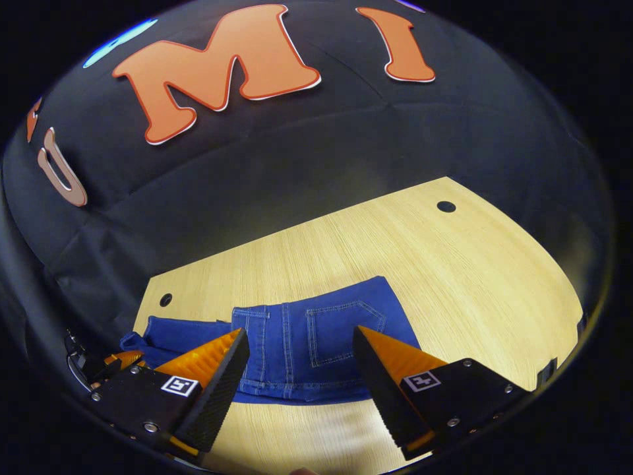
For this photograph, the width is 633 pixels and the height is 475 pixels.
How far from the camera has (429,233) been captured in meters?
0.446

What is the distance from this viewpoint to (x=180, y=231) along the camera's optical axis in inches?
21.04

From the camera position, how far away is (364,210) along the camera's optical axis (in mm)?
568

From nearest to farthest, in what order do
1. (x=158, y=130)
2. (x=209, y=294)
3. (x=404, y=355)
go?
(x=404, y=355)
(x=158, y=130)
(x=209, y=294)

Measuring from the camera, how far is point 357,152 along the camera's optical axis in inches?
18.32

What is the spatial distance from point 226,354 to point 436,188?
0.654 m

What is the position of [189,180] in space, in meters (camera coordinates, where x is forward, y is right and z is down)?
(0.425, -0.285, -0.159)

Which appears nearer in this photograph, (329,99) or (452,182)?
(329,99)

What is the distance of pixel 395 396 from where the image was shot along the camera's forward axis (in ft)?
0.211

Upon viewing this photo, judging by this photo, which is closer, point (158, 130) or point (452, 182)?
point (158, 130)

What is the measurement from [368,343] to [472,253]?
387 mm

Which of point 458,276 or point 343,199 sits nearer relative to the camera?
point 458,276

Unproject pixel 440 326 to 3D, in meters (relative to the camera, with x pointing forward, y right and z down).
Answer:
(0.286, 0.209, 0.155)

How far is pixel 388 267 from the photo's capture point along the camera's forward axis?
1.353ft

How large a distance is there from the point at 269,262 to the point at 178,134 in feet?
1.314

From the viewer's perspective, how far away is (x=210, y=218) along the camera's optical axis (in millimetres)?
526

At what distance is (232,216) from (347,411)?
0.550 meters

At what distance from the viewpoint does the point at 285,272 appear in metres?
0.479

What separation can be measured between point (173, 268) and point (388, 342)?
772mm

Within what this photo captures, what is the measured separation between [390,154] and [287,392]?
1.942 feet

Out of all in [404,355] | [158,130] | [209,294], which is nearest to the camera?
[404,355]

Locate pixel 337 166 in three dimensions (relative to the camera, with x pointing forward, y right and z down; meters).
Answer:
(0.489, 0.053, -0.191)

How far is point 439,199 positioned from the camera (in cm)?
51.8
